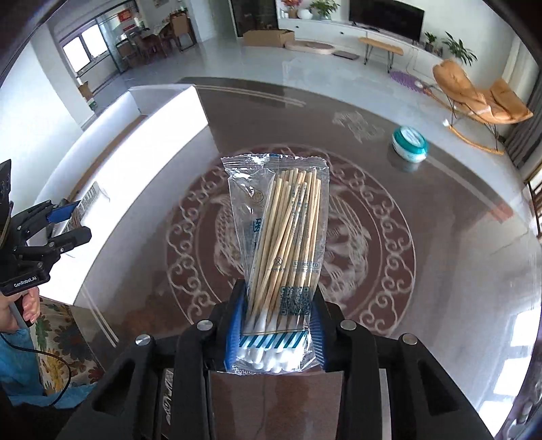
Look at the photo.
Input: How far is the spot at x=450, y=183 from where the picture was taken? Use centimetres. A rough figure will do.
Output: 28 cm
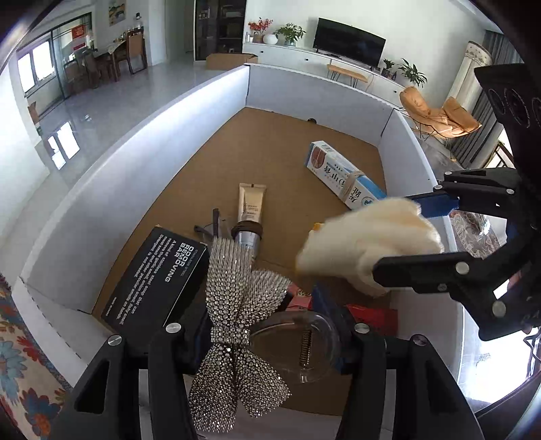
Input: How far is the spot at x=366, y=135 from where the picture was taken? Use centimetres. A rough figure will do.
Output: 35 cm
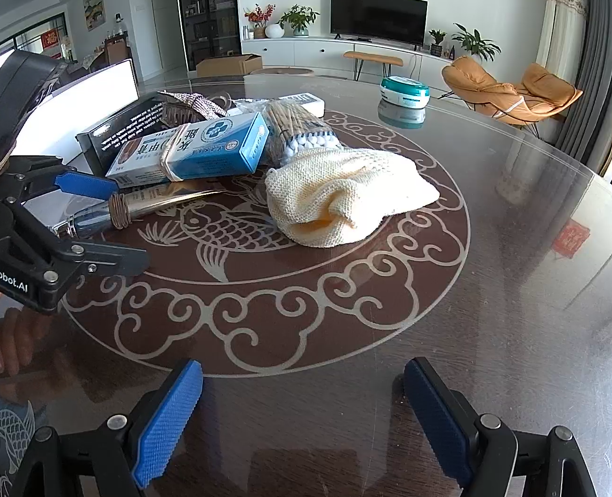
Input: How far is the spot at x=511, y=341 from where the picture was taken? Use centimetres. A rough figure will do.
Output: 12 cm
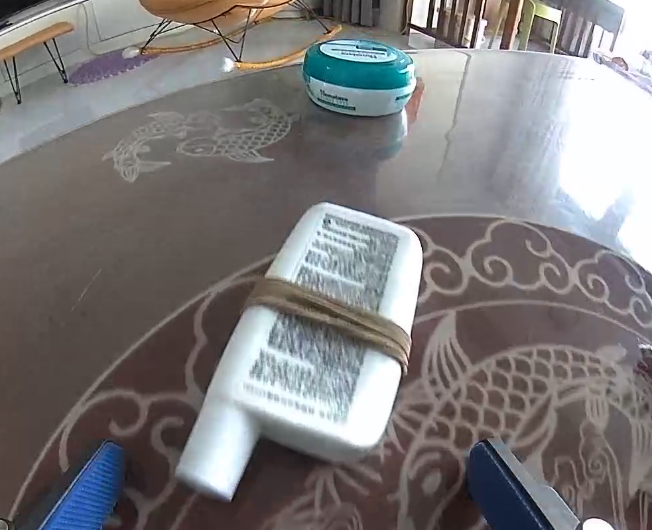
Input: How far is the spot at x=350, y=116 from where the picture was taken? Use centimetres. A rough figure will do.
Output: 29 cm
